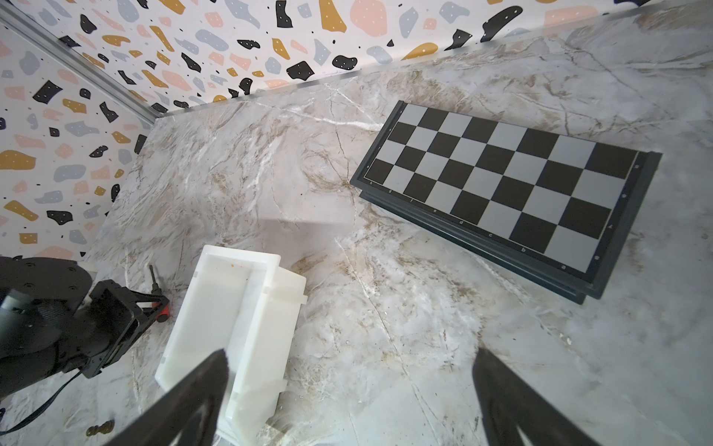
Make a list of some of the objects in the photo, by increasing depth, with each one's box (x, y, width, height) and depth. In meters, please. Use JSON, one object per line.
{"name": "black and white checkerboard", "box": [355, 103, 292, 180], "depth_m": 0.215}
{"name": "white plastic bin", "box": [155, 245, 152, 201], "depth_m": 0.355}

